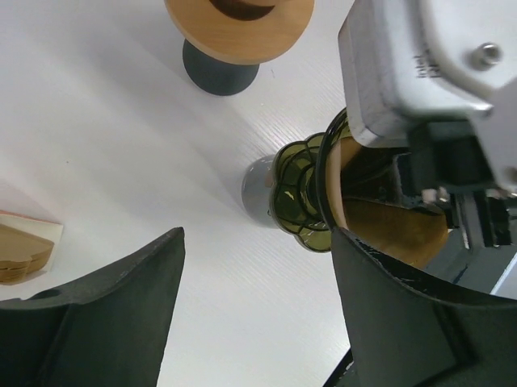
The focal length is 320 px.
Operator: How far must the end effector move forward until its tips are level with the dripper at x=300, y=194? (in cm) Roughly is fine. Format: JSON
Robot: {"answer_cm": 6}
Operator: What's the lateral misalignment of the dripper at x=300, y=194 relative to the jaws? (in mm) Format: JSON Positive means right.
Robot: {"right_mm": 30}
